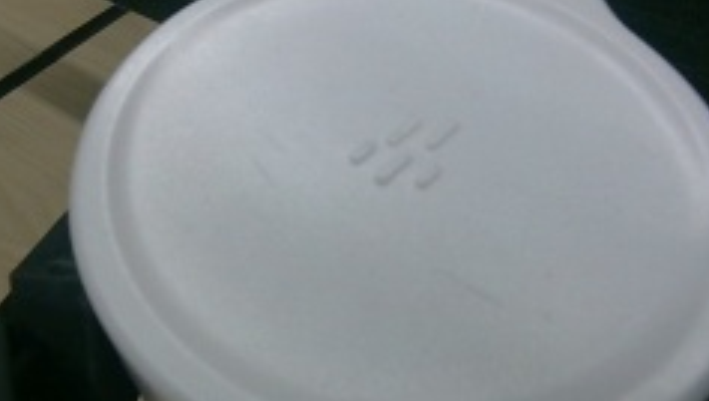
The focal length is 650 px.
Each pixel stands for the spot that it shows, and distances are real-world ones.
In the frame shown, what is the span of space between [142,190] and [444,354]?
3.8cm

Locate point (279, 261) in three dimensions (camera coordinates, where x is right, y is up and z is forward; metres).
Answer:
(-0.008, -0.006, 0.070)

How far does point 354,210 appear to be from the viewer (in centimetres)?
7.4

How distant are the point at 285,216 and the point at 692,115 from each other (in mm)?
53

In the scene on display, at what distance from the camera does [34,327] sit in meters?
0.07

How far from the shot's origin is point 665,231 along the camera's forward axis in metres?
0.07

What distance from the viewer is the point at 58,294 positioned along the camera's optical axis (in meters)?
0.07

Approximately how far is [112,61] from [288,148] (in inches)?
17.92

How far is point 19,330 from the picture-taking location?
73 mm

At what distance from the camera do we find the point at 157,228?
0.07 m

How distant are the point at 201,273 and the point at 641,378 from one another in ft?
0.14

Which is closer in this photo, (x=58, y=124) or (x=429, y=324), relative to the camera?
(x=429, y=324)

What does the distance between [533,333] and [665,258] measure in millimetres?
18

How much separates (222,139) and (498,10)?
44 mm

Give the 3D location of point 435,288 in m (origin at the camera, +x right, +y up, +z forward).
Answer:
(0.008, -0.009, 0.069)

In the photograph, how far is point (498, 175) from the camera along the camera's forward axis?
7.8 centimetres

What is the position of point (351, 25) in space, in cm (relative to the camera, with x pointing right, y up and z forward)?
(-0.1, 2.5, 9.0)

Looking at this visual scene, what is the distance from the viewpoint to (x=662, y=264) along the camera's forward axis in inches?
2.87

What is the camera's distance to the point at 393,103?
8.3cm

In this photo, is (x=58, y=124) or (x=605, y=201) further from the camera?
(x=58, y=124)
